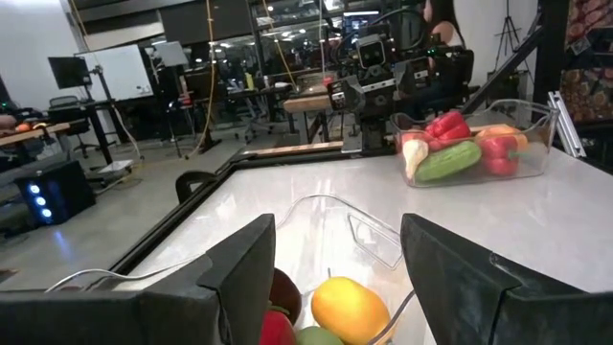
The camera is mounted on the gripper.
[request] Suppose a lens blur is added that grows stronger with distance from the camera. Which of the green cucumber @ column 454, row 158 or the fruit @ column 348, row 307 would be less blurred?
[reply] the fruit
[request] Which direction should the green cucumber be nudged, right or left, to bring it sideways toward the fruit @ column 348, row 307 in the picture?
[reply] left
[request] From the camera's view, does putting your hand on the left side of the monitor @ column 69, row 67 and pushing move the monitor toward the green cucumber?
[reply] yes
[request] If a slot were cut just big enough for the monitor to pass through lying flat, could the green cucumber also pass through it?
[reply] yes
[request] If the monitor were moved to the other side of the fruit @ column 348, row 307, which way would it travel in the picture, right or left?
[reply] right
[request] Would the monitor need a longer hook than the fruit @ column 348, row 307 to pull it in to the camera?
[reply] yes
